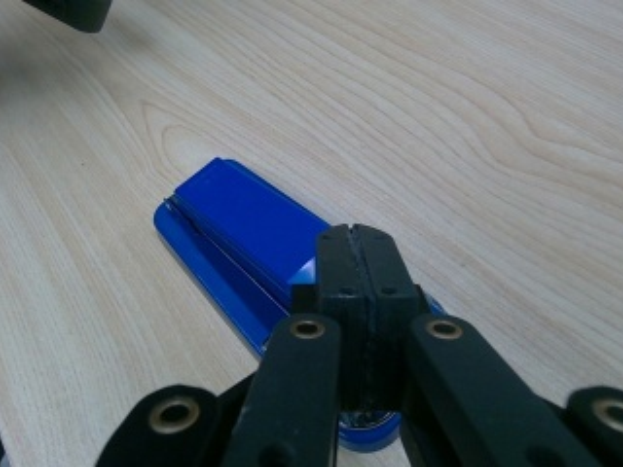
Input: Please tell me the depth of point 386,384 as seen from the camera.
Output: About 7.9 cm
Input: Which is more close to camera, point 254,49 or point 127,248?
Output: Point 127,248
Input: Find the distance between point 386,384 and point 324,67.
Output: About 20.5 cm
Input: Is point 324,67 in excess of 40 cm from the lens? Write 1 for yes and 0 for no.
Output: 0
Input: What's the camera depth reading for point 294,213?
Output: About 17.6 cm
Input: What's the distance to point 551,257 from the camera position?
Output: About 16.3 cm
